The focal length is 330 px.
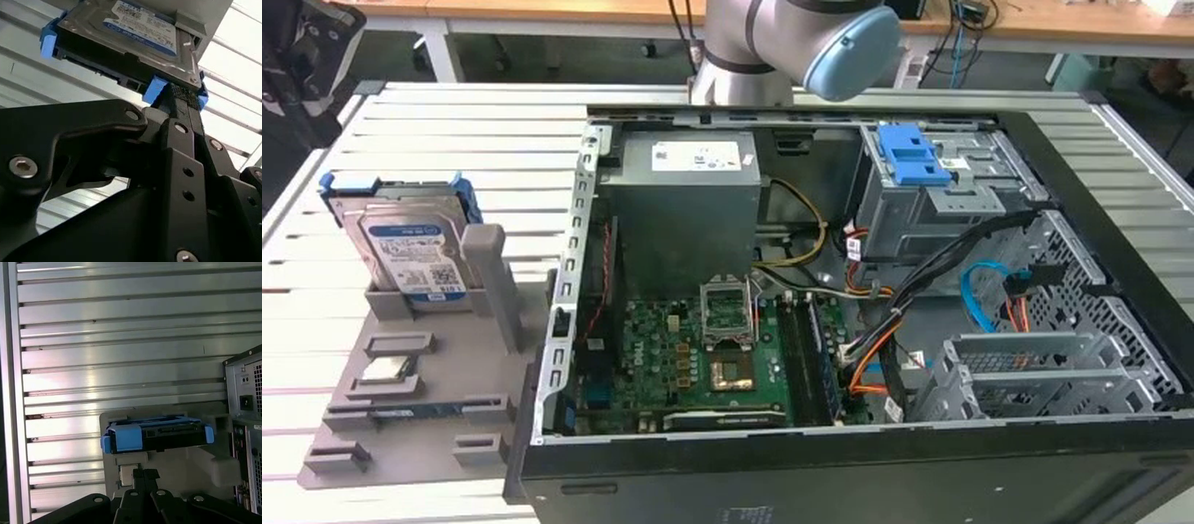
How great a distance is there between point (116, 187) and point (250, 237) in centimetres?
41.2

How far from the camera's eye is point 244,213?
0.278ft

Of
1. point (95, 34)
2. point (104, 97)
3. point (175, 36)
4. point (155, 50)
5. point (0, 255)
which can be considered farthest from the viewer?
point (104, 97)

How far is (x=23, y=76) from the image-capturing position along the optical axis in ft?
1.315

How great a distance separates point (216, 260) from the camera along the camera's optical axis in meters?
0.077

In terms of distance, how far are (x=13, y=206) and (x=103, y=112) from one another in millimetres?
45

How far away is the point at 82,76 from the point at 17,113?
0.313 m

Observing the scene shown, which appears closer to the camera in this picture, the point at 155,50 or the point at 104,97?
the point at 155,50

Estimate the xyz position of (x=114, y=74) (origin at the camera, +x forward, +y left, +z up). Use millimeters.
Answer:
(216, 11, 38)

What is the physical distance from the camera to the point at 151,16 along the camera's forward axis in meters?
0.300

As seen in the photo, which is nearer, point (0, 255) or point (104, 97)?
point (0, 255)

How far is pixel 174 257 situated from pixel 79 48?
0.169m

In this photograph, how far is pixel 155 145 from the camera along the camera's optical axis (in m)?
0.112

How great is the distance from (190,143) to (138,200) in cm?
3.7

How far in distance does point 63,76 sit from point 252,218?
342mm

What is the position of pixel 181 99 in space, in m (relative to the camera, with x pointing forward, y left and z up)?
(0.158, -0.025, 0.015)

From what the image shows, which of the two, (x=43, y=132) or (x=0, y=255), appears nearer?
(x=0, y=255)

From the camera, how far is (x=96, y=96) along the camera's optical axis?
1.330ft

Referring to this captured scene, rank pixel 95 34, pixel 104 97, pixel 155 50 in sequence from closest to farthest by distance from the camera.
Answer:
pixel 95 34 < pixel 155 50 < pixel 104 97

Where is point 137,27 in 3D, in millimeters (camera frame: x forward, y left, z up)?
(256, -5, 82)

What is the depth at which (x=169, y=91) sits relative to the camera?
16.5 centimetres

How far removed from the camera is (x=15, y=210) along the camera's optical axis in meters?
0.072

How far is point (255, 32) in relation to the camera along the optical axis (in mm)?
339
